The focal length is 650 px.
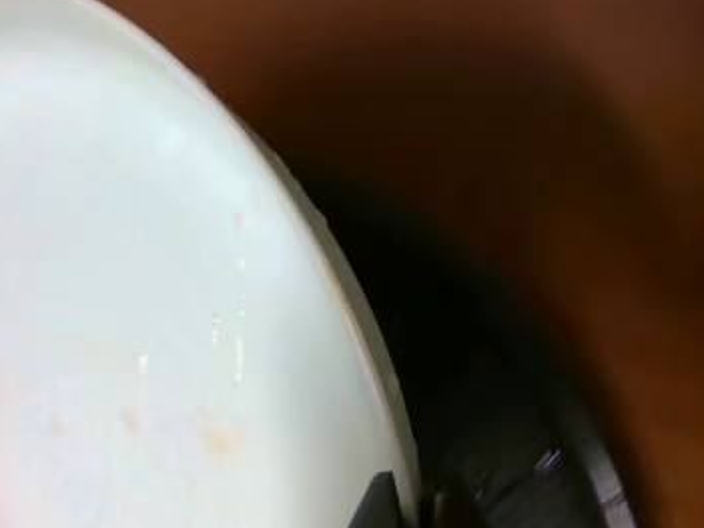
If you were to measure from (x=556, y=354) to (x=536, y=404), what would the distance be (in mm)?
20

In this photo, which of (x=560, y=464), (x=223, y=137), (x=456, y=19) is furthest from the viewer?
(x=456, y=19)

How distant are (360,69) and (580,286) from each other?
4.91 inches

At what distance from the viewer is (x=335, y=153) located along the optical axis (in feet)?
0.866

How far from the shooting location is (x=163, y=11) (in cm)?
29.2

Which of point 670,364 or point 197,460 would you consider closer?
point 197,460

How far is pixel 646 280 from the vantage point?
0.761 ft

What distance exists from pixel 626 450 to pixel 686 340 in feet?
0.149

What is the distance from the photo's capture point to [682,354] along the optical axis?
22.4 centimetres

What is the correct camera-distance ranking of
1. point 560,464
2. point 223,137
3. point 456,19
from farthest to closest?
point 456,19
point 560,464
point 223,137

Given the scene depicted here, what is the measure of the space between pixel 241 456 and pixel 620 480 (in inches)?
6.11

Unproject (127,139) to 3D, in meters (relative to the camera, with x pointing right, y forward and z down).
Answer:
(-0.036, 0.109, -0.020)

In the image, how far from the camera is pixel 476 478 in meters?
0.223

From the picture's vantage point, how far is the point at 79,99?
4.37 inches

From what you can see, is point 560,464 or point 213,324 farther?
point 560,464

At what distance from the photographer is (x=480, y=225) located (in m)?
0.247

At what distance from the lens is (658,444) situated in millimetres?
218

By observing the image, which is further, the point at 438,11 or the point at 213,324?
the point at 438,11

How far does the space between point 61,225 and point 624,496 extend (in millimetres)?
191

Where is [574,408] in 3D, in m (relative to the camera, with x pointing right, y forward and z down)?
(0.078, 0.220, 0.050)

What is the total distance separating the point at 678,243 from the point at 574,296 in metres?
0.043

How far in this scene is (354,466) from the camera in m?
0.103

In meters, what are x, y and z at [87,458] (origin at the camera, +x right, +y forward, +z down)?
(-0.049, 0.125, 0.037)
